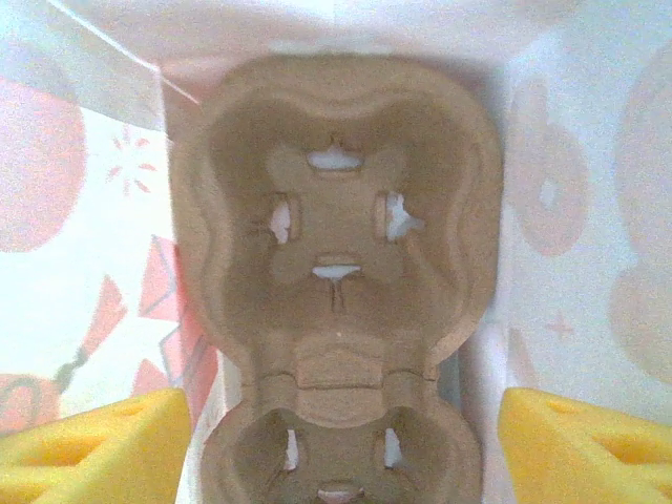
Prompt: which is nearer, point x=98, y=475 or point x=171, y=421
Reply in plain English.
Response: Comparing how far point x=98, y=475 and point x=171, y=421 are from the camera, the nearer is point x=98, y=475.

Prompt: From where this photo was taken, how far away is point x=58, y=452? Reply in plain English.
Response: Seen from the camera, point x=58, y=452 lies at a depth of 0.072 m.

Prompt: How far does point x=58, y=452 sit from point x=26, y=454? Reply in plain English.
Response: The Euclidean distance from point x=26, y=454 to point x=58, y=452 measures 0.006 m.

